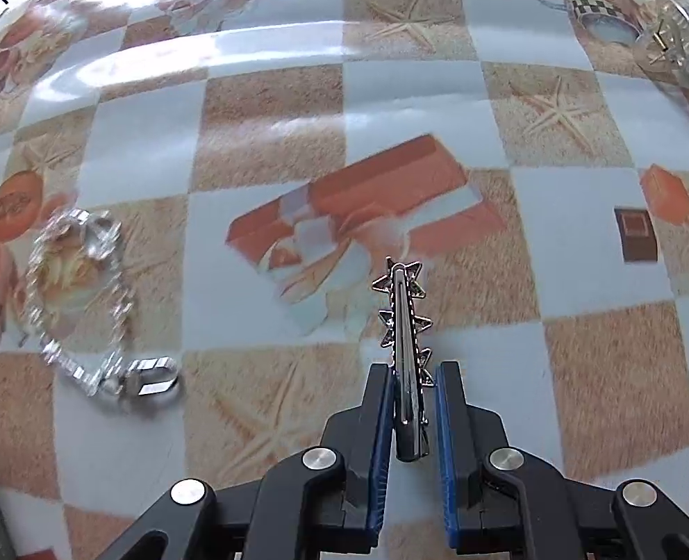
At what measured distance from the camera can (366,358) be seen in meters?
0.146

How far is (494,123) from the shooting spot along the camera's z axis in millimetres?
171

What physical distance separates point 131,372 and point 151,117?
4.63 inches

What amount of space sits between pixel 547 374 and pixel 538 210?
0.214 feet

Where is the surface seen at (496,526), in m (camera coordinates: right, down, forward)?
(0.026, 0.045, 0.065)

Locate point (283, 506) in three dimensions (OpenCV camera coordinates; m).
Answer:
(-0.013, 0.041, 0.071)

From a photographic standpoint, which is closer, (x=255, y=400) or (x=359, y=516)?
(x=359, y=516)

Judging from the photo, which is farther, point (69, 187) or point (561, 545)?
point (69, 187)

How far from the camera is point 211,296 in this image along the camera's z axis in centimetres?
15.6

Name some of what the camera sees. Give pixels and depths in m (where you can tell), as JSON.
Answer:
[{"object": "silver chain bracelet", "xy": [78, 299]}, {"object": "patterned tablecloth", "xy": [301, 90], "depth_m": 0.181}]

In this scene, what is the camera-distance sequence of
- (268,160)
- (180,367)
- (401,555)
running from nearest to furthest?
(401,555) < (180,367) < (268,160)

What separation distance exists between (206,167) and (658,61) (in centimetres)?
24.7

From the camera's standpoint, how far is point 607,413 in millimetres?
132

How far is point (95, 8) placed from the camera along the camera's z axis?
215mm

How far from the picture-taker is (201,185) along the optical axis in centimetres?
17.0

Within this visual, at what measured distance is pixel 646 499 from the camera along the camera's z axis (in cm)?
5.6

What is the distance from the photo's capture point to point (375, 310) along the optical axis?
151 millimetres

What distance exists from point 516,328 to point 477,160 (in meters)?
0.071
